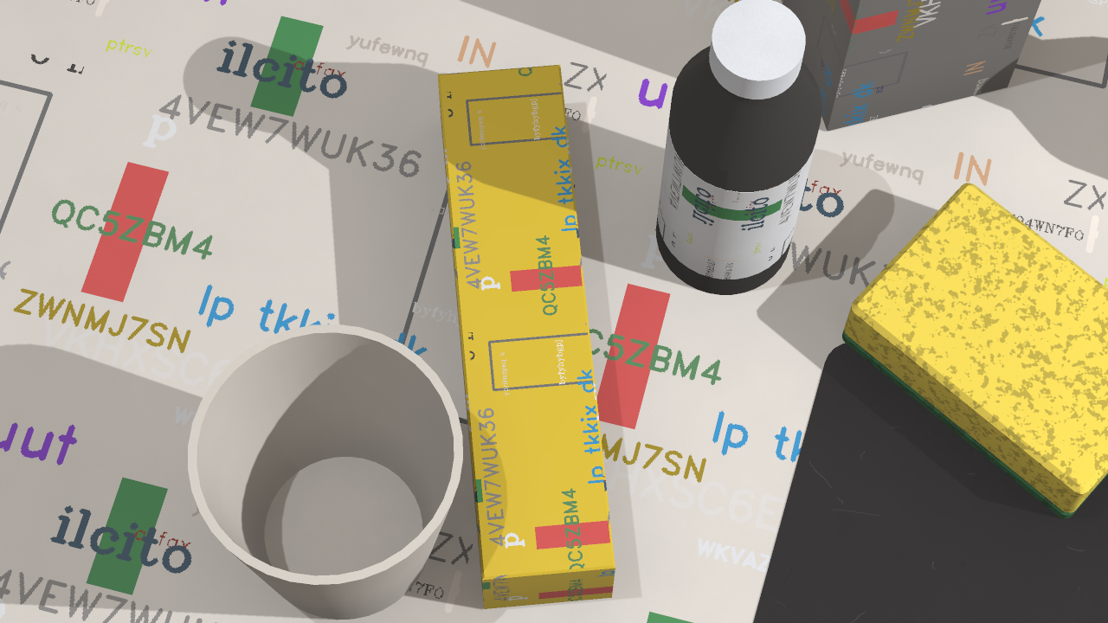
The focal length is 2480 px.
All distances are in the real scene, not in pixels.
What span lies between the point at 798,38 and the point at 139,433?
0.934 feet

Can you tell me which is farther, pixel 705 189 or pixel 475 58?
pixel 475 58

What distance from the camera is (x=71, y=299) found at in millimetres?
919

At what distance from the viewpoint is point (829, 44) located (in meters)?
0.91

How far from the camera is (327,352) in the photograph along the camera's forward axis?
0.83 metres

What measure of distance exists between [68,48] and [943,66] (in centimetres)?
33.5

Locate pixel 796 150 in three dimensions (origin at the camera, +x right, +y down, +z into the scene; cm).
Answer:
(8.1, -5.3, 82.5)

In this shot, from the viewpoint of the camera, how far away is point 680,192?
0.86 metres

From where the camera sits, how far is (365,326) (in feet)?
3.00

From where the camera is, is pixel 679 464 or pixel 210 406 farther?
pixel 679 464

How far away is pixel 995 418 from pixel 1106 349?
1.94 inches

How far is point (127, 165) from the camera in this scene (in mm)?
940

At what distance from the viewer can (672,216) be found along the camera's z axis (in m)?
0.89

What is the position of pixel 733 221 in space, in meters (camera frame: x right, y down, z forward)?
(0.062, -0.031, 0.861)

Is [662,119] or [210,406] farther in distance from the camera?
[662,119]

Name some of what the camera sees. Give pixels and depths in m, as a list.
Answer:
- bottle [738, 150]: 0.818 m
- cup [328, 465]: 0.891 m

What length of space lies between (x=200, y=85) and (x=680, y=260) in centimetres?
20.0

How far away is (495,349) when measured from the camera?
872 mm
